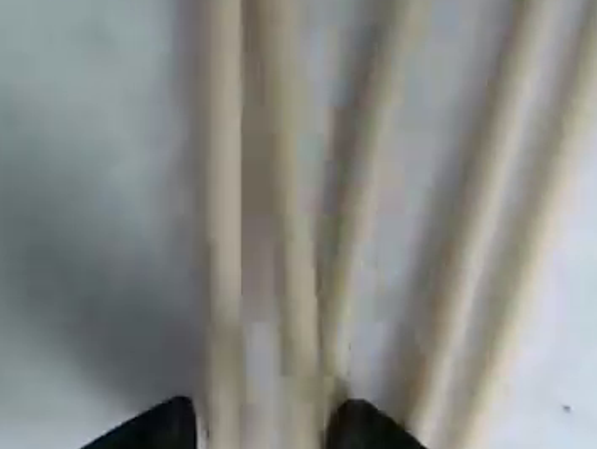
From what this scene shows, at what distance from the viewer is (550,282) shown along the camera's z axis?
0.410 feet

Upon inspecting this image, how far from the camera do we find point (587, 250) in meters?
0.124

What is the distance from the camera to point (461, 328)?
0.126m

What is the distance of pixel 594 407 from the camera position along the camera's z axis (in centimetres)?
13.0

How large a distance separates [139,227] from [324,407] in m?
0.043

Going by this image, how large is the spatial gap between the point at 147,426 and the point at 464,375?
2.08 inches

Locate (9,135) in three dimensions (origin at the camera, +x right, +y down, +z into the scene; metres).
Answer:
(-0.043, -0.013, 0.111)

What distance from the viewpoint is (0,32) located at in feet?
0.356

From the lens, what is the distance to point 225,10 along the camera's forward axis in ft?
0.367

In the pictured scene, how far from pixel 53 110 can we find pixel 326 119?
0.041 m

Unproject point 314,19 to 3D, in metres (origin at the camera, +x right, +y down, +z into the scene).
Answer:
(0.002, -0.029, 0.114)

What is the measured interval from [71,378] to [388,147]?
62mm

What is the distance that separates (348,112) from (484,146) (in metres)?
0.021

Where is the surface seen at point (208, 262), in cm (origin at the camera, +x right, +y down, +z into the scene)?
(-1.4, 0.6, 12.0)

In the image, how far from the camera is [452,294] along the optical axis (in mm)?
125

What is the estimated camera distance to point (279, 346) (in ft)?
0.408

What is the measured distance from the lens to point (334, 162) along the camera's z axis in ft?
0.392

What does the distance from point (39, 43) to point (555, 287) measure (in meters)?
0.087
